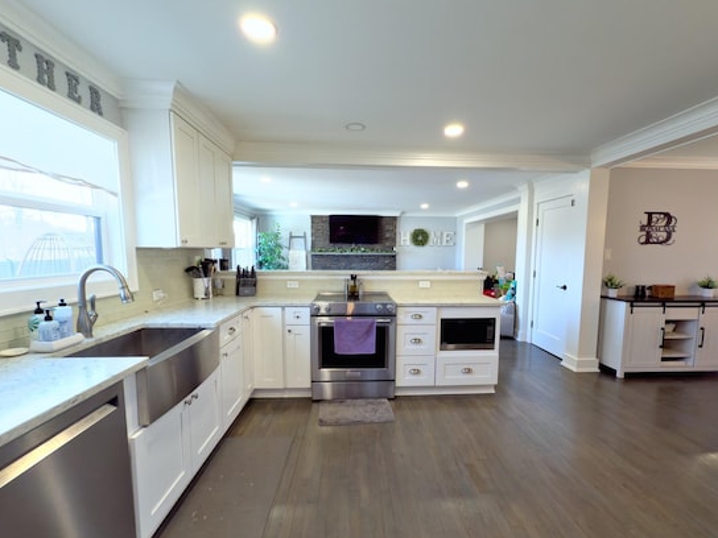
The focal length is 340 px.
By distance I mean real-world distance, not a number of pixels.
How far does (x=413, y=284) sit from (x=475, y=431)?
61.9 inches

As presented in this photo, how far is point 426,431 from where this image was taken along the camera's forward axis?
98.6 inches

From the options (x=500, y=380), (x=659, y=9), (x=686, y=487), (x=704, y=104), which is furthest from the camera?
(x=500, y=380)

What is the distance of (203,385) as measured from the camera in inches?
79.6

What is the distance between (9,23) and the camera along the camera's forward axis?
1.63 m

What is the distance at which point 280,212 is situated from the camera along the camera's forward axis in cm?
918

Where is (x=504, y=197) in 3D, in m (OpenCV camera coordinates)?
(2.78, -1.34, 6.38)

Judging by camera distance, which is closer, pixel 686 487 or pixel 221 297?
pixel 686 487

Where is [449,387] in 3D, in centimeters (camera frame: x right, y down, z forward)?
(88, 115, 316)

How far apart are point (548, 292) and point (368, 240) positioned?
5.29 m

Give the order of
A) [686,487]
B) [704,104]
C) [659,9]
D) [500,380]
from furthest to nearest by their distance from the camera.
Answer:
[500,380], [704,104], [686,487], [659,9]

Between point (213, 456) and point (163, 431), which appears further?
point (213, 456)

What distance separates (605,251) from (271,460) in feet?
13.8

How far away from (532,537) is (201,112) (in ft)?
11.3

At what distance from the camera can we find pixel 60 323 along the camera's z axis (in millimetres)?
1592

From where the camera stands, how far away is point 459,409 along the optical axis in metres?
2.87

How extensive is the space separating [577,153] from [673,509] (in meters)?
3.23

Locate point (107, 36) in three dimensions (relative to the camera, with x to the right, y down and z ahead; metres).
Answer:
(-1.28, -1.18, 1.85)

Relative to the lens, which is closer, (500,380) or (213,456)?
(213,456)

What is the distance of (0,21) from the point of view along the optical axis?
1594 mm

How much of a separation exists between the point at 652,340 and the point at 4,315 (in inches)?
205

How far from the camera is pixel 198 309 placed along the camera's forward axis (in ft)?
8.79

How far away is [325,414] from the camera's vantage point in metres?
2.77
